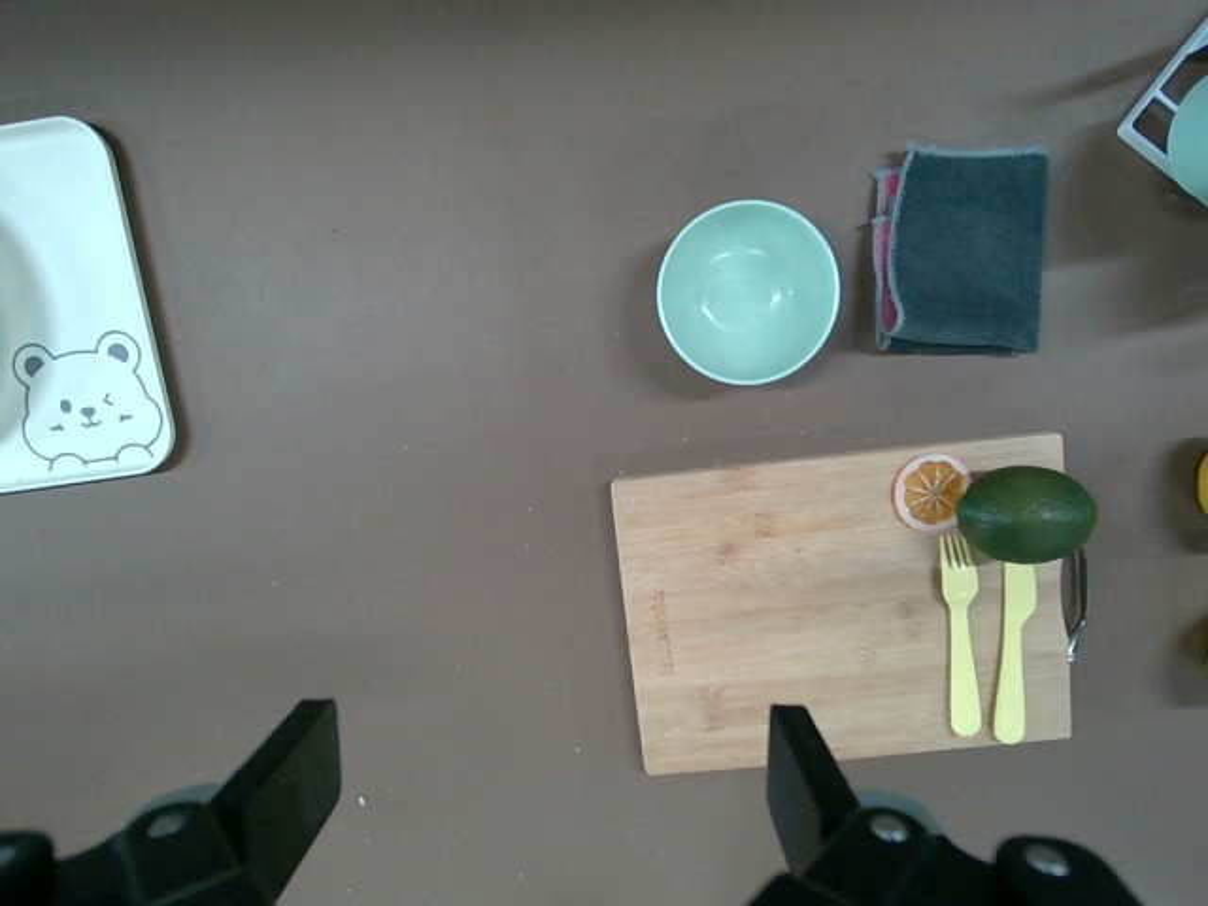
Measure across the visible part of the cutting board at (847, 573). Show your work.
Actual span ≈ 23.8 cm
Edge pixels: (835, 456), (866, 756)
Span in the image = √((866 − 835)² + (756 − 456)²) = 302 px
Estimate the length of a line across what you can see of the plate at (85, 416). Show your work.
Actual span ≈ 26.8 cm
Edge pixels: (87, 125), (87, 480)
Span in the image = 480 − 125 = 355 px
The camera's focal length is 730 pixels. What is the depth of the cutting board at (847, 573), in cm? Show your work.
Distance = focal length × actual span / span in the image = 730 × 23.8 / 302 = 57.5 cm
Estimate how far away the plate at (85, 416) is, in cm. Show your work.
Distance = focal length × actual span / span in the image = 730 × 26.8 / 355 = 55.1 cm
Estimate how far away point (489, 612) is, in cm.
57.8
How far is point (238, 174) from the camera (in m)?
0.54
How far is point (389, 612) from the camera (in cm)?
58.3
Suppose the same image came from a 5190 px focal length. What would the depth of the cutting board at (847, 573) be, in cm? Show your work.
Distance = focal length × actual span / span in the image = 5190 × 23.8 / 302 = 409.0 cm
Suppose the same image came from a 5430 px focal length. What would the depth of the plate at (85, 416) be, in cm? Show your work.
Distance = focal length × actual span / span in the image = 5430 × 26.8 / 355 = 409.9 cm
